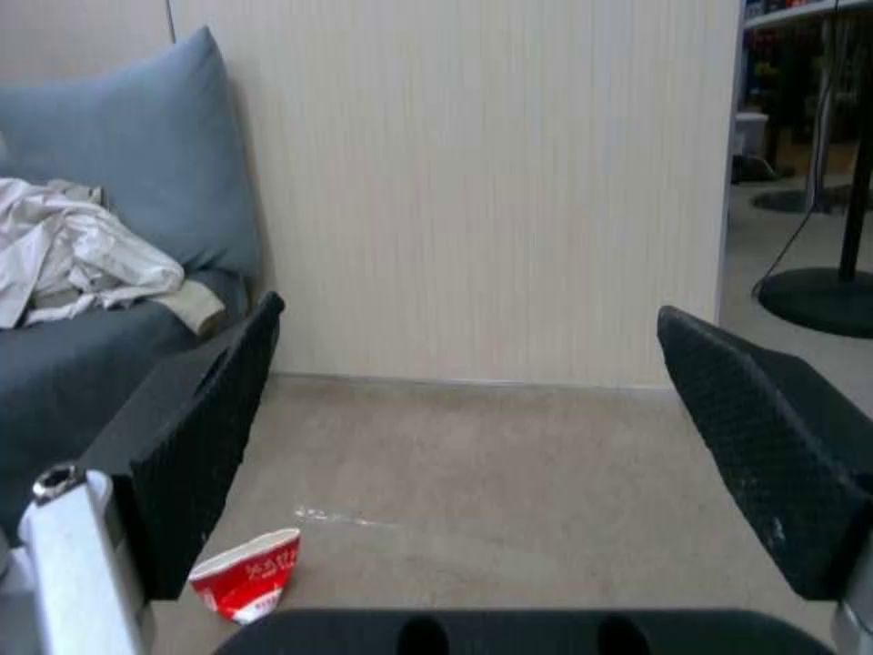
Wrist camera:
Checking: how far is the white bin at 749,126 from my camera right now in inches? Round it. 116
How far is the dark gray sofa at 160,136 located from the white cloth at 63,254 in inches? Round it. 11
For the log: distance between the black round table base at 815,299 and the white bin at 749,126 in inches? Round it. 84
